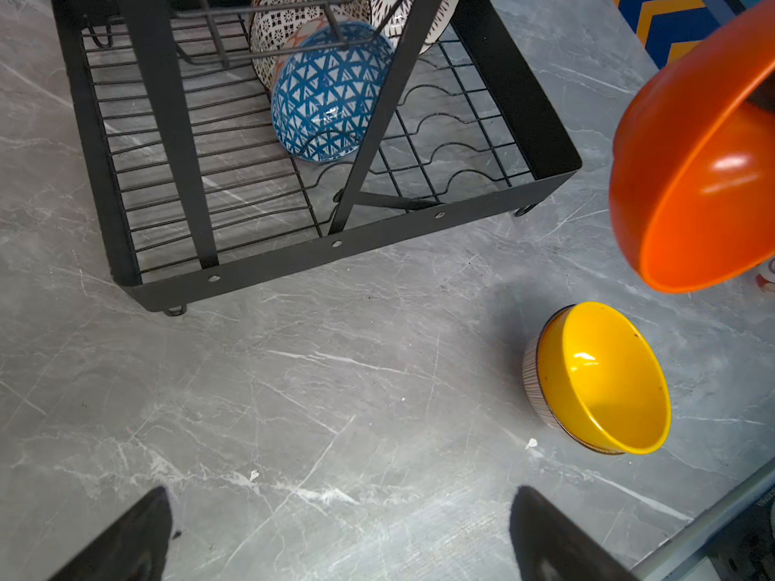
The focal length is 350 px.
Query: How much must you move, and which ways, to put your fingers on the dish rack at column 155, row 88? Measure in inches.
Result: 2.5 left; 3.8 up; 2.8 forward
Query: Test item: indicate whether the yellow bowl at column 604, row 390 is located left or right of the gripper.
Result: right
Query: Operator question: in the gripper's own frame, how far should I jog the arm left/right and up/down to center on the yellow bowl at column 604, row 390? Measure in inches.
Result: 9.0 right; 4.4 down
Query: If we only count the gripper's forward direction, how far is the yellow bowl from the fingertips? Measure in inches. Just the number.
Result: 7.2
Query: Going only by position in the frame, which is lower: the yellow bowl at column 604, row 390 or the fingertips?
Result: the fingertips
